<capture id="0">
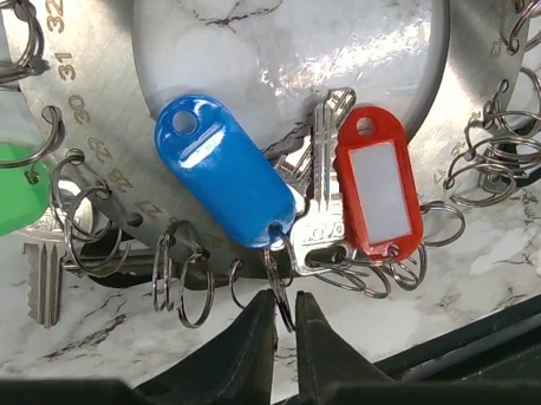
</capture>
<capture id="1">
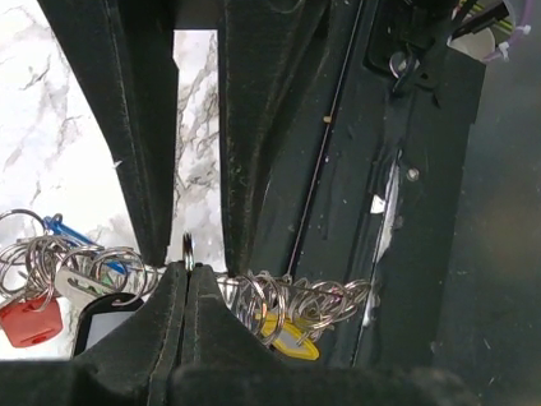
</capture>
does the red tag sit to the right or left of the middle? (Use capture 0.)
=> Right
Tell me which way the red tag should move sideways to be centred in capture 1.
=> Right
